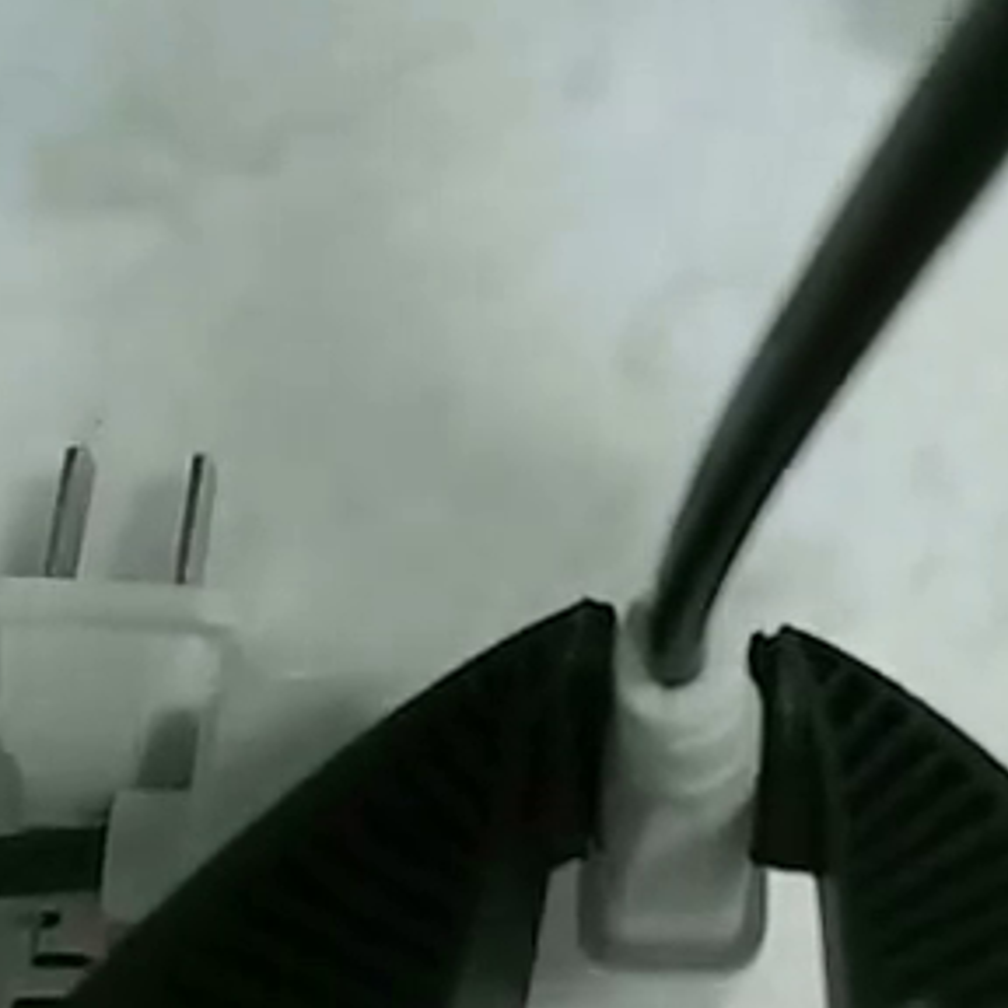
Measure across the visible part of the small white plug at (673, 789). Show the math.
True size ≈ 1.2 cm
Edge pixels: (603, 789), (754, 789)
Size in the image = 754 - 603 = 151 px
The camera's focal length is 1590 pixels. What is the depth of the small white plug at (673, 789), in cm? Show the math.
Depth = focal length * true size / size in the image = 1590 * 1.2 / 151 = 12.6 cm
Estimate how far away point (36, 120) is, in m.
0.194
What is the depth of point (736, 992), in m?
0.158
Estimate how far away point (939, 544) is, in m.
0.178
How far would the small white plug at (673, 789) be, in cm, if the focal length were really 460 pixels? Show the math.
Depth = focal length * true size / size in the image = 460 * 1.2 / 151 = 3.7 cm
